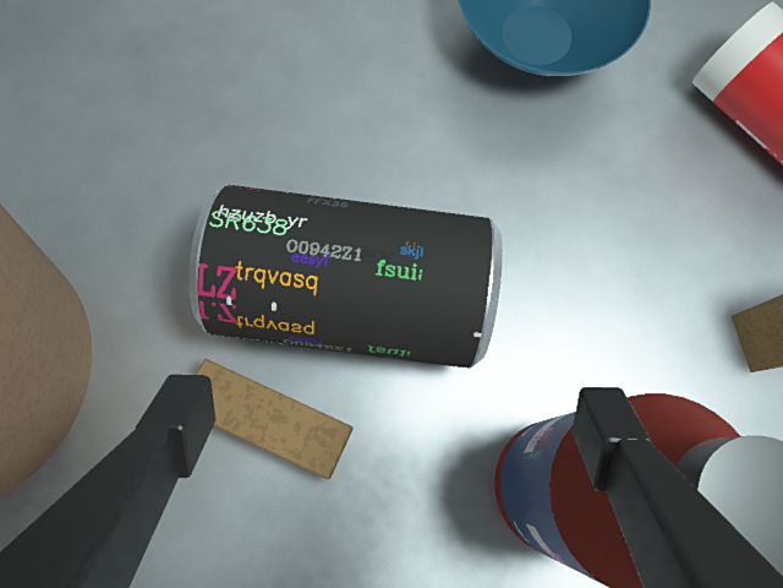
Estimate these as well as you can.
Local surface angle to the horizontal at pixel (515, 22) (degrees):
0 degrees
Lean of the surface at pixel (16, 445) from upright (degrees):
9 degrees
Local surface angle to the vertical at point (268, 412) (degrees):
90 degrees
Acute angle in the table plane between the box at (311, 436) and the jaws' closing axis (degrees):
22 degrees
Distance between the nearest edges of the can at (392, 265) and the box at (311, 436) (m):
0.012 m
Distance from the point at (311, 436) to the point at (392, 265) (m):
0.085 m
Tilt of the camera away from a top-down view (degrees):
16 degrees
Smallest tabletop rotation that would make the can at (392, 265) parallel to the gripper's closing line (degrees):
6 degrees
